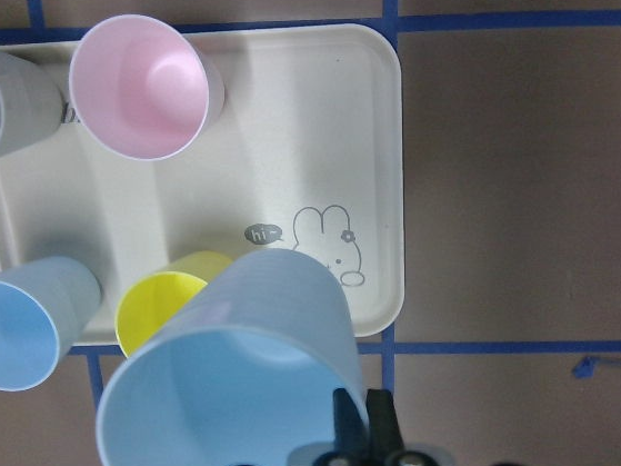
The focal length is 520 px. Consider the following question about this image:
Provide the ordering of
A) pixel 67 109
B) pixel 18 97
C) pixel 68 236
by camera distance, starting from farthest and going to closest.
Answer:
pixel 68 236
pixel 67 109
pixel 18 97

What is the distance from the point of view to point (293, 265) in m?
0.195

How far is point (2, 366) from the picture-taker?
0.347 m

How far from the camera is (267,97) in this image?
360mm

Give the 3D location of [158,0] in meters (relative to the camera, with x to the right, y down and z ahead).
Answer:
(-0.102, -0.156, 0.350)

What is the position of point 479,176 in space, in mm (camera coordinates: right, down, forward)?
(121, -41, 366)

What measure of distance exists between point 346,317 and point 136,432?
76 mm

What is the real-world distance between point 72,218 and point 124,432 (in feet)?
0.922

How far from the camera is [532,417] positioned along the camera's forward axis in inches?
16.29

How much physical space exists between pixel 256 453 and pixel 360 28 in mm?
266

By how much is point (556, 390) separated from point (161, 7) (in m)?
0.411

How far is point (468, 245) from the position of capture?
1.247 feet

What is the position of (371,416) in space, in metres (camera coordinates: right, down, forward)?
(0.016, 0.049, 0.138)

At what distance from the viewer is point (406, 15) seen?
0.342m

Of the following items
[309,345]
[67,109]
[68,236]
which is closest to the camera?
[309,345]

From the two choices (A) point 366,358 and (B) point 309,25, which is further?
(A) point 366,358

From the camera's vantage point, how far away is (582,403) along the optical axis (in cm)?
40.7

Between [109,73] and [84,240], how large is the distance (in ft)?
0.462

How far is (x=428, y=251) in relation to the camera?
384mm

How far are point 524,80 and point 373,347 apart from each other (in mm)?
225

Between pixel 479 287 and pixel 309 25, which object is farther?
pixel 479 287

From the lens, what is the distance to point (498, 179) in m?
0.366

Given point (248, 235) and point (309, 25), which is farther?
point (248, 235)
